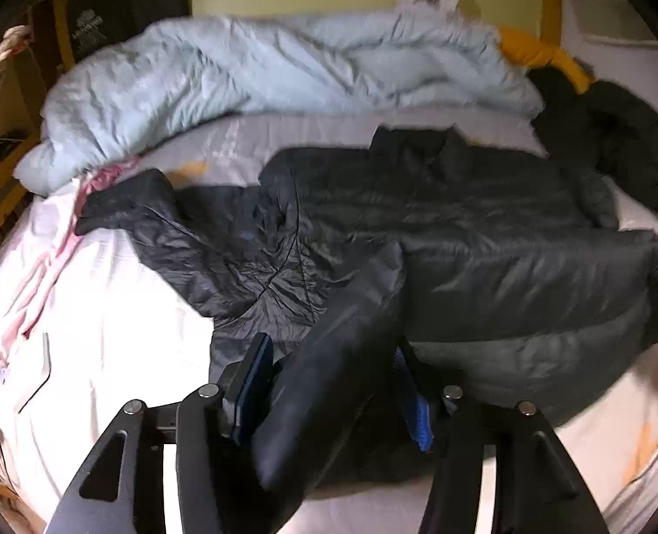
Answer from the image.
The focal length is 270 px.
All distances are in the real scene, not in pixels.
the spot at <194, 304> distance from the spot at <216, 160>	13.0 in
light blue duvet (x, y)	<262, 70>
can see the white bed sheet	Y
